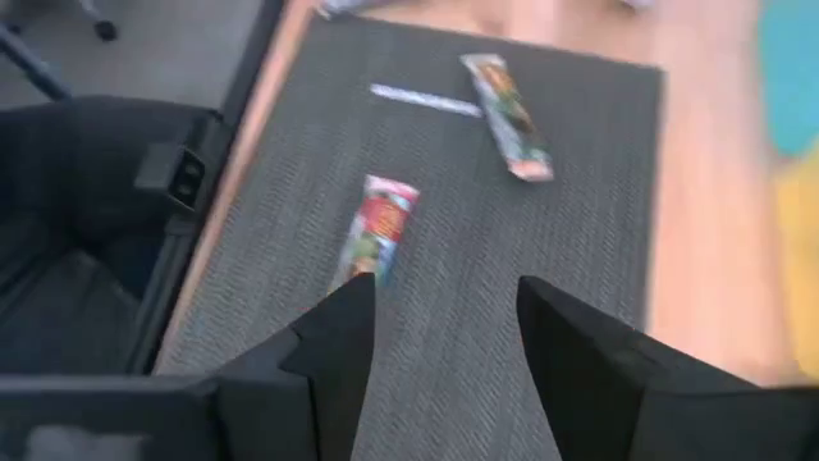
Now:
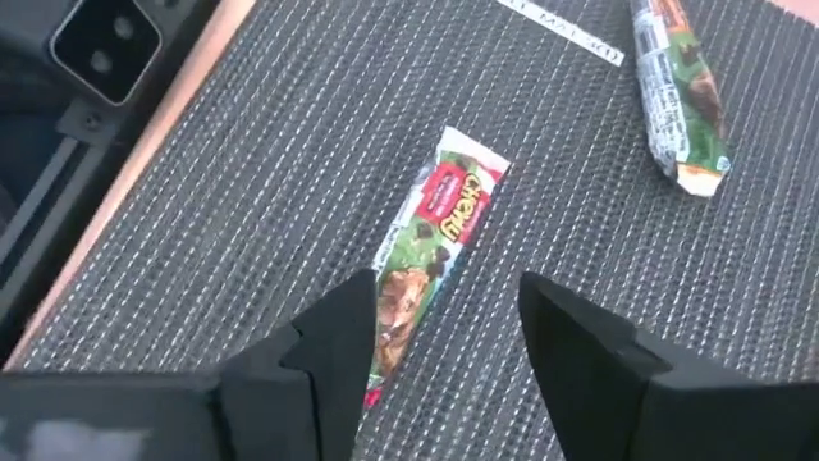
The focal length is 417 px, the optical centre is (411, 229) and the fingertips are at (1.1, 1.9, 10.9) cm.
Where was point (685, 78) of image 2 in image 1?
[509, 112]
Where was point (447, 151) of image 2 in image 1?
[371, 189]
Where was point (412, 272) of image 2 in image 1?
[361, 258]
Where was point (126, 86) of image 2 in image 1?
[196, 199]
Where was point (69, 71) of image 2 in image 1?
[174, 198]
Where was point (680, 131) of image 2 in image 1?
[516, 145]
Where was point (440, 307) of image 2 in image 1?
[387, 278]
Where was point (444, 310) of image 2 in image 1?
[390, 280]
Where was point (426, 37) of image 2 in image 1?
[353, 128]
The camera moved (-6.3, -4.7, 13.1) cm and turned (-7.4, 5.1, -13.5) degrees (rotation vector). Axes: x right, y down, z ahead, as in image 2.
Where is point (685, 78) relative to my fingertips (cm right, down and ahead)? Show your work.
Same point in image 1: (509, 112)
Lens distortion: small
Corrected for the turn = (509, 112) rotated by (7.4, -5.1, 13.5) degrees = (505, 78)
Shift in x = 505 - 685 = -180 px
Pixels from centre = 505 - 411 = 94 px
Depth = (focal length * move right - pixels from centre * move ahead) / shift = (417 * (-6.3) - 94 * 13.1) / (-180) = (-2627.1 - 1231.4) / (-180) = -3858.5 / (-180) = 21.4 cm
Right of the camera ≈ 14.3 cm
Down from the camera ≈ -7.8 cm
From the fingertips = (right, down, depth) - fingertips = (14.3, -7.8, 21.4) - (1.1, 1.9, 10.9) = (13.2, -9.7, 10.5) cm
Between the fingers? no
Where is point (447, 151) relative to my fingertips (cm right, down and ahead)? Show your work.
Same point in image 1: (371, 189)
Lens distortion: small
Corrected for the turn = (371, 189) rotated by (7.4, -5.1, 13.5) degrees = (349, 120)
Shift in x = 349 - 447 = -98 px
Pixels from centre = 349 - 411 = -62 px
Depth = (focal length * move right - pixels from centre * move ahead) / shift = (417 * (-6.3) - (-62) * 13.1) / (-98) = (-2627.1 - (-812.2)) / (-98) = -1814.9 / (-98) = 18.5 cm
Right of the camera = (x - centre x) * depth / focal length = (447 - 411) * 18.5 / 417 = 1.6 cm
Down from the camera = (y - centre y) * depth / focal length = (151 - 229) * 18.5 / 417 = -3.5 cm
From the fingertips = (right, down, depth) - fingertips = (1.6, -3.5, 18.5) - (1.1, 1.9, 10.9) = (0.5, -5.4, 7.6) cm
Between the fingers? no
